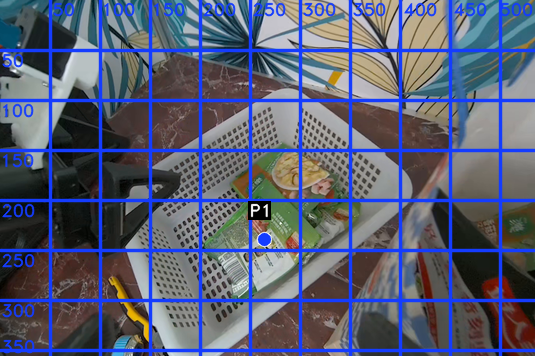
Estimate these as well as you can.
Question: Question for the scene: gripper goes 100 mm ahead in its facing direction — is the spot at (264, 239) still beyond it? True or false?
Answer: true

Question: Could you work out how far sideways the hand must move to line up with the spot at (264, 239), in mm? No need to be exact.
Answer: right by 45

